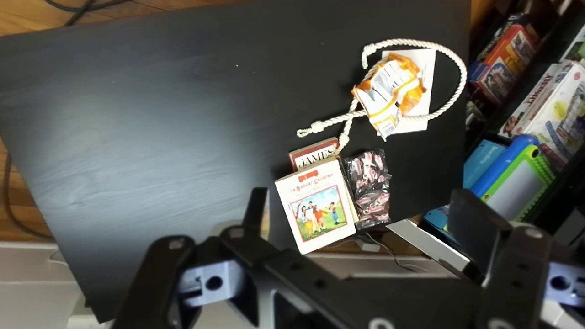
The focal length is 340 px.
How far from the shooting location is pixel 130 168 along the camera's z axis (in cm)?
60.6

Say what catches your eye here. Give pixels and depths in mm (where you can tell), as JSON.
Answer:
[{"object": "white-covered book", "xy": [320, 209], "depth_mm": 712}, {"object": "cream rope", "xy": [336, 121]}, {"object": "shiny dark packet", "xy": [368, 172], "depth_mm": 738}]

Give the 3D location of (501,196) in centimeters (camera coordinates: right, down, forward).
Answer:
(60.2, 9.0, 98.0)

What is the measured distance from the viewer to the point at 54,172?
0.571m

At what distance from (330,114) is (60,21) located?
30.43 inches

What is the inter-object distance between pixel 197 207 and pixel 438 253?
33.12 inches

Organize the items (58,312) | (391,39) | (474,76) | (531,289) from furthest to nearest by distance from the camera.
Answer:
1. (474,76)
2. (58,312)
3. (391,39)
4. (531,289)

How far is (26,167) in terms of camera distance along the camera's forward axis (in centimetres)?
55.5

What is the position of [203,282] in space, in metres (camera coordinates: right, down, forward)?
(-0.031, 0.039, 0.112)

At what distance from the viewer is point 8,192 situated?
1.024m

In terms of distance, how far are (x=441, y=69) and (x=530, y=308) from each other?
0.747 m

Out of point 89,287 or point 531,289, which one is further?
point 89,287

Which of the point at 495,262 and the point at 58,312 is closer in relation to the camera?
the point at 495,262

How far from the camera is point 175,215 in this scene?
0.660 m

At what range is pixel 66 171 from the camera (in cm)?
57.5

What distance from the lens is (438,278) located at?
0.315 feet

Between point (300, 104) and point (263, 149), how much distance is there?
4.57 inches

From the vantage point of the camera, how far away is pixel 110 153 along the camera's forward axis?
23.11 inches
